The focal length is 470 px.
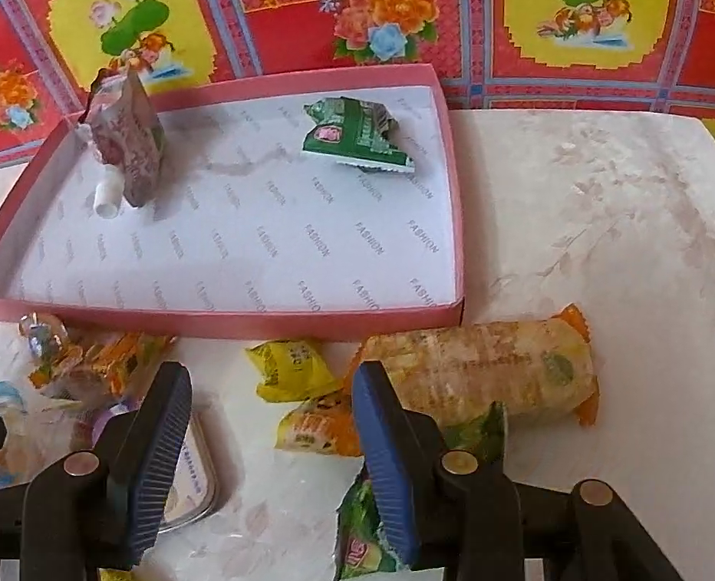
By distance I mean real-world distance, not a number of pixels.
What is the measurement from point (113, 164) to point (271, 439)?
173 millimetres

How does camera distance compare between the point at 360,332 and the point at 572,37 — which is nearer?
the point at 360,332

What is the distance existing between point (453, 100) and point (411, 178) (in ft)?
0.271

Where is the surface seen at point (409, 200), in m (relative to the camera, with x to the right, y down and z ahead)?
(0.028, -0.046, 0.243)

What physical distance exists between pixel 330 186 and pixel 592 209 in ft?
0.477

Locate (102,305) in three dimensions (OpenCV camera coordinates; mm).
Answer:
(-137, 10, 229)

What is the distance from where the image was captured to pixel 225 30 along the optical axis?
0.249m

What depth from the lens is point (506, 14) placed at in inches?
9.24

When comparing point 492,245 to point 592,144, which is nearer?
point 492,245

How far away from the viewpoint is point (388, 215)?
0.787 feet

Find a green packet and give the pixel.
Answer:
(370, 520)

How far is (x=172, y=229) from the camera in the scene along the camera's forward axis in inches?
9.95

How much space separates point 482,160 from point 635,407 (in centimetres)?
15.8

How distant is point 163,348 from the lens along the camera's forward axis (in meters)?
0.208

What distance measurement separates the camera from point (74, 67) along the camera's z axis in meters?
0.261

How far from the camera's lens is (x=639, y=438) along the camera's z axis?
16.1cm

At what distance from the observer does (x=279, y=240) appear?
0.239m

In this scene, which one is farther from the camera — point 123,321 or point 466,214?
point 466,214
